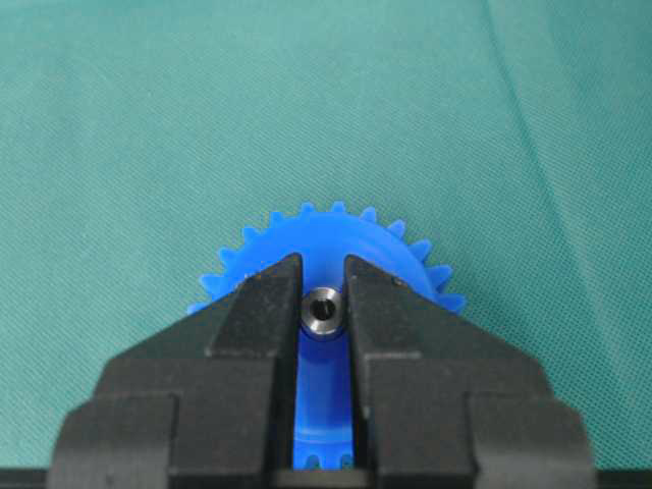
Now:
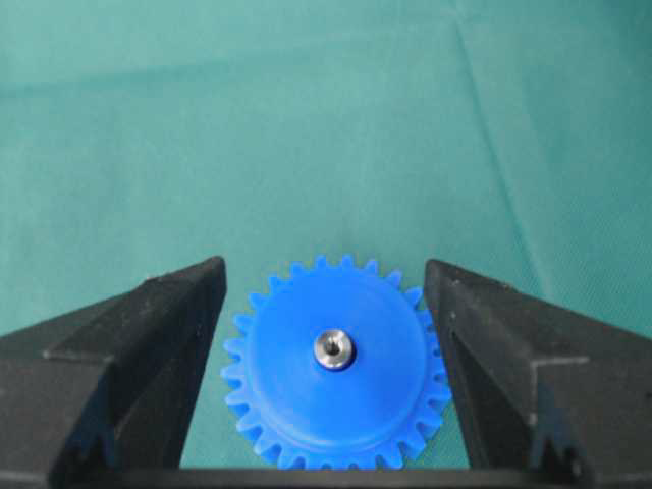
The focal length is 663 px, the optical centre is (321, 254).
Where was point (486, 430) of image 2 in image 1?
on the gripper
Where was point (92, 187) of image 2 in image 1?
[40, 130]
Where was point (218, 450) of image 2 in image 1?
hidden
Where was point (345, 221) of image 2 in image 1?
[338, 167]
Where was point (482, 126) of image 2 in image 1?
[498, 57]
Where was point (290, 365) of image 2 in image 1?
hidden
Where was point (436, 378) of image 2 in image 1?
hidden
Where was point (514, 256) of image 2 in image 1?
[537, 206]
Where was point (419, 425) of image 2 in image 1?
hidden
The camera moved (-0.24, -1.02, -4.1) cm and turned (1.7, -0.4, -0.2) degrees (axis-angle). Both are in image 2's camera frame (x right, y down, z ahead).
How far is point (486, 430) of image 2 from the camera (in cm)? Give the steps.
In image 1: it moves with the camera, so can't triangulate
Depth by eye ~ 12.2 cm
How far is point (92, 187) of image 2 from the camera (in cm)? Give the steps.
In image 1: (40, 130)
Lens distortion: small
Without the rotation = (40, 130) rotated by (-1.7, 0.4, 0.2) degrees = (47, 150)
Disparity in x = 47 - 92 = -45 px
Pixels from centre = 47 - 321 = -274 px
Depth = (focal length * move right - pixels from centre * move ahead) / disparity = (663 * (-0.24) - (-274) * (-4.1)) / (-45) = (-159.12 - 1123.4) / (-45) = -1282.52 / (-45) = 28.5 cm
